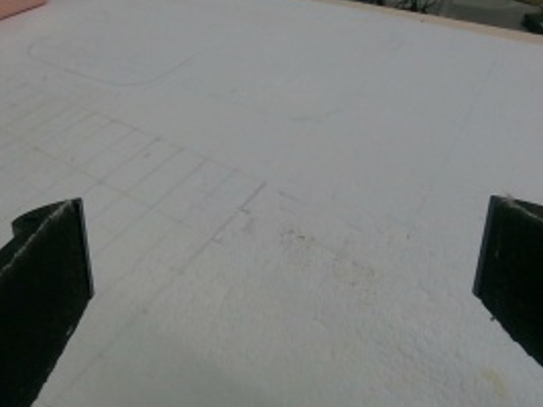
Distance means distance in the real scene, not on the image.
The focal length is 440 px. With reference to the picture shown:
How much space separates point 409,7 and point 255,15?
6.270ft

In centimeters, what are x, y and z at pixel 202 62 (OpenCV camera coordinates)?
(-5.5, -11.2, 34.5)

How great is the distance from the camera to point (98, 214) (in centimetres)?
21.9

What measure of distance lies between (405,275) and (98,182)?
6.49 inches

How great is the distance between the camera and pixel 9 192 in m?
0.23

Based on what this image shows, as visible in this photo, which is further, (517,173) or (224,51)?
(224,51)

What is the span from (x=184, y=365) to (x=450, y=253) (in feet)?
0.42

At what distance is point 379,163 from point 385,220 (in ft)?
0.15

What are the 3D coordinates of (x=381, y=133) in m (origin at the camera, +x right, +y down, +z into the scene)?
(0.066, -0.043, 0.275)

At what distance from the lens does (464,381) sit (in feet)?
0.53

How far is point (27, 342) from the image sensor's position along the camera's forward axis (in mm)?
69

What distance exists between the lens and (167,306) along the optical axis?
0.594 ft

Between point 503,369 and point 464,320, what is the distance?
0.84 inches

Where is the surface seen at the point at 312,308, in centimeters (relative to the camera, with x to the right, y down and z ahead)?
(1.6, 4.3, 18.2)

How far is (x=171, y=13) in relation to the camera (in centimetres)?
42.5

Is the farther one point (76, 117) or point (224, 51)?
point (224, 51)

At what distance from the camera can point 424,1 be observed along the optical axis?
2.13 metres

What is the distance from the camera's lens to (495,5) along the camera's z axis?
2.22 metres

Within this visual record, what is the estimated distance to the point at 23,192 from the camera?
0.755ft

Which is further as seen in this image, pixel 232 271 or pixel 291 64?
pixel 291 64

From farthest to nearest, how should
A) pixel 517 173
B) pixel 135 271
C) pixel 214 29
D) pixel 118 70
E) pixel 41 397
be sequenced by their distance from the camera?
pixel 214 29 → pixel 118 70 → pixel 517 173 → pixel 135 271 → pixel 41 397

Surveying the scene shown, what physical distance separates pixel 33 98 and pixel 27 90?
0.049 ft

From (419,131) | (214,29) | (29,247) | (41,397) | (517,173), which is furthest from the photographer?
(214,29)
